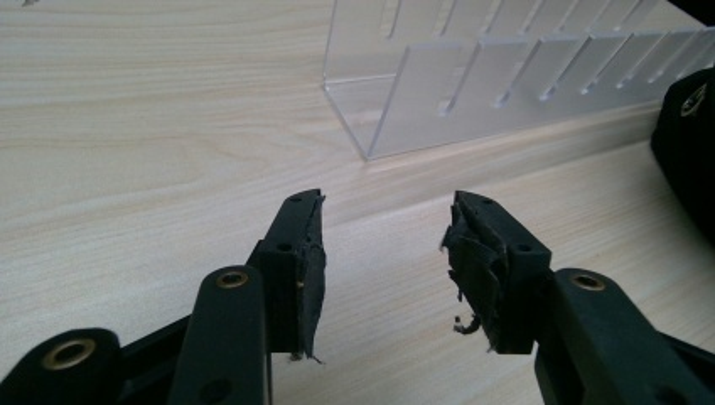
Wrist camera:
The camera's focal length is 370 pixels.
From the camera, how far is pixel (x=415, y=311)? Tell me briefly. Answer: 154 millimetres or so.
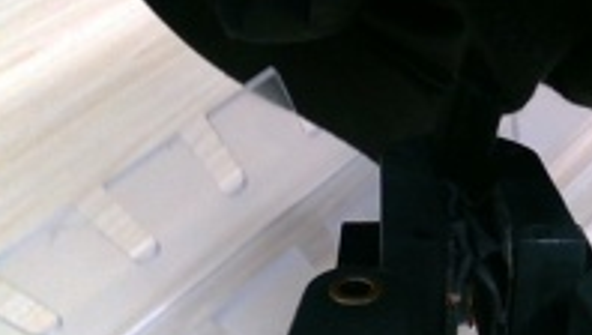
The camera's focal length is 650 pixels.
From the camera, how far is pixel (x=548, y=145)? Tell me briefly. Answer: 262 millimetres or so.
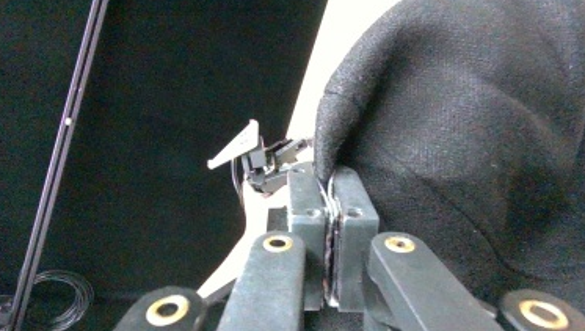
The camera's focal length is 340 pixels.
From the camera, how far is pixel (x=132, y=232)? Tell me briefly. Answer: 1333 millimetres or so.
